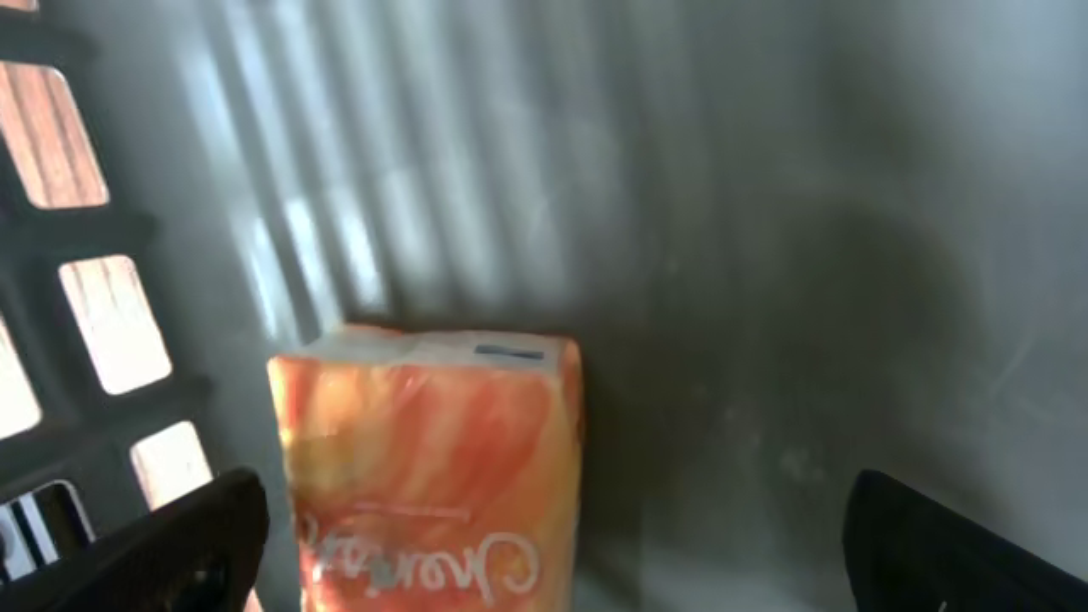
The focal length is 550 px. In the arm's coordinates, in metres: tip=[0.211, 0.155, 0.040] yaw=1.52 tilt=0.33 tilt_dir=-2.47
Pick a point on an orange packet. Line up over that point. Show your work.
Orange packet: at (429, 417)
Spot straight below the gripper: (540, 502)
Gap right in the picture: about -0.016 m
Gap up in the picture: about 0.017 m
Picture right, in the arm's axes = (cos(yaw), sin(yaw)) = (cos(1.52), sin(1.52)) = (0.051, 0.999)
Picture up, in the arm's axes = (-sin(yaw), cos(yaw)) = (-0.999, 0.051)
Move = gap right * picture right + gap up * picture up = -0.016 * (0.051, 0.999) + 0.017 * (-0.999, 0.051) = (-0.018, -0.015) m
New position = tip + move = (0.211, 0.155) + (-0.018, -0.015) = (0.193, 0.140) m
Distance to move = sqrt((-0.018)^2 + (-0.015)^2) = 0.023 m
Lined up already (within 0.02 m)? 0.023 >= 0.02, so no
